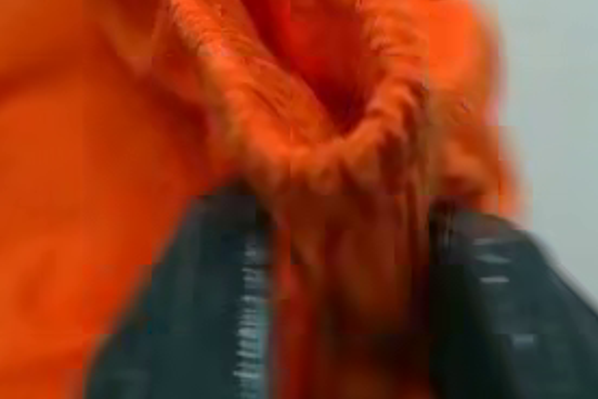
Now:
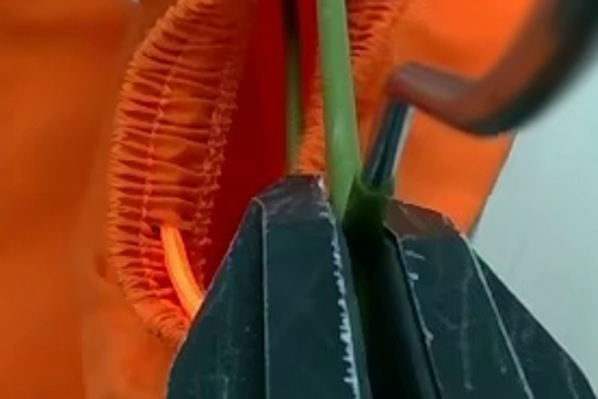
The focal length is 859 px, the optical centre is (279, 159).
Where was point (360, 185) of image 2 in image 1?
on the gripper
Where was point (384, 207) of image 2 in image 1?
on the gripper
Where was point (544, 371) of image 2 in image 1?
on the gripper
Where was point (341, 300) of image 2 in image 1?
on the gripper
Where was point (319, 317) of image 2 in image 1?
on the gripper
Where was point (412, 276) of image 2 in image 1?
on the gripper
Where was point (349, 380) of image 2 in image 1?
on the gripper
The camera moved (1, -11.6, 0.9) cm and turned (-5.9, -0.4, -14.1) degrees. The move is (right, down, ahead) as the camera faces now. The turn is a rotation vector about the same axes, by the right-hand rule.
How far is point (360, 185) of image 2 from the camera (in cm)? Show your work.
In image 1: it moves with the camera, so can't triangulate
Depth ~ 8.6 cm
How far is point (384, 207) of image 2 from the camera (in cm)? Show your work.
In image 1: it moves with the camera, so can't triangulate
Depth ~ 8.2 cm
